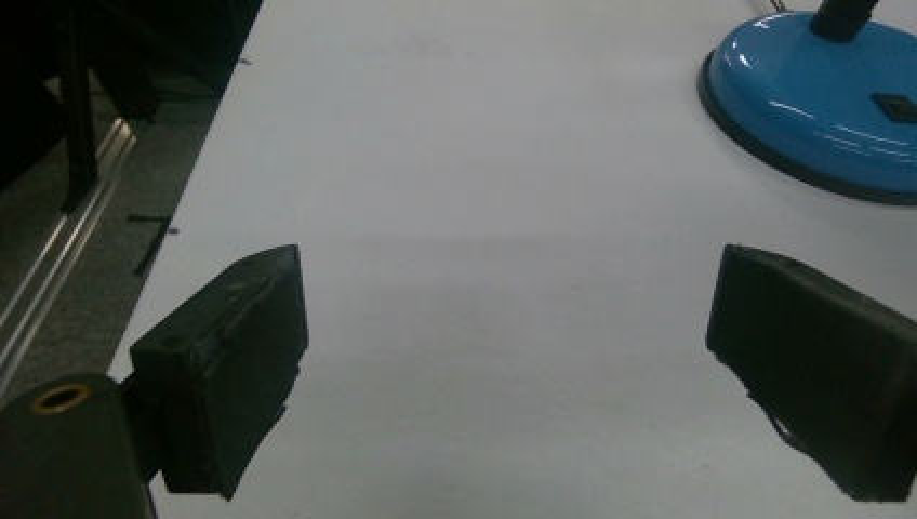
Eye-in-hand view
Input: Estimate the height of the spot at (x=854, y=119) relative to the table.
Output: 2.3cm
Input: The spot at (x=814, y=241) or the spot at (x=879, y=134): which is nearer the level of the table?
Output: the spot at (x=814, y=241)
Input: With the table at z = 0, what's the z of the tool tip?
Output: 5.4cm
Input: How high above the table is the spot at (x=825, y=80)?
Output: 2.4cm
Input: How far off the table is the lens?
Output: 14.8cm
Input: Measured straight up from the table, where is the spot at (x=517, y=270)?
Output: 0.0cm
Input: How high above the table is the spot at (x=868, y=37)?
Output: 2.4cm
